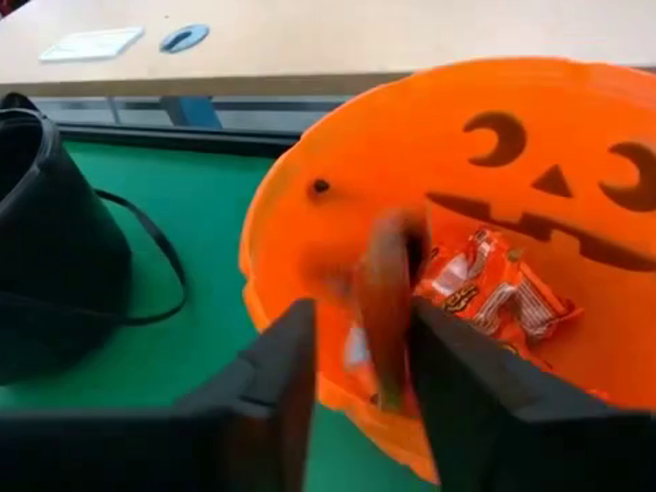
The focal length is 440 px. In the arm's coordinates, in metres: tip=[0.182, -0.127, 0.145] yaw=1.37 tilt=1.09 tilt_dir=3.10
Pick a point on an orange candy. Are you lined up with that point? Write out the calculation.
Orange candy: at (384, 321)
Where the gripper would land if lowered vertically: (429, 474)
Gap right in the image: about 0.006 m, ignoring height (the point only appears left of the landing spot because of the viewpoint)
Gap up in the image: about -0.007 m, ignoring height (the point only appears above the landing spot because of the viewpoint)
Image right, in the arm's axes = (cos(yaw), sin(yaw)) = (cos(1.37), sin(1.37)) = (0.199, 0.980)
Image up, in the arm's axes = (-sin(yaw), cos(yaw)) = (-0.980, 0.199)
Move = gap right * image right + gap up * image up = 0.006 * (0.199, 0.980) + (-0.007) * (-0.980, 0.199) = (0.008, 0.004) m
Target = tip + move = (0.182, -0.127) + (0.008, 0.004) = (0.190, -0.123) m
Distance to move = sqrt(0.008^2 + 0.004^2) = 0.009 m
Lined up (within 0.02 m)? 0.009 < 0.02, so yes
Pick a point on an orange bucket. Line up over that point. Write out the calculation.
Orange bucket: at (651, 234)
Where the gripper would land if lowered vertically: (429, 474)
Gap right in the image: about 0.114 m
Gap up in the image: about 0.071 m
Image right, in the arm's axes = (cos(yaw), sin(yaw)) = (cos(1.37), sin(1.37)) = (0.199, 0.980)
Image up, in the arm's axes = (-sin(yaw), cos(yaw)) = (-0.980, 0.199)
Move = gap right * image right + gap up * image up = 0.114 * (0.199, 0.980) + 0.071 * (-0.980, 0.199) = (-0.047, 0.126) m
Target = tip + move = (0.182, -0.127) + (-0.047, 0.126) = (0.135, -0.001) m
Distance to move = sqrt((-0.047)^2 + 0.126^2) = 0.134 m
Lined up before moving (within 0.02 m)? 0.134 >= 0.02, so no
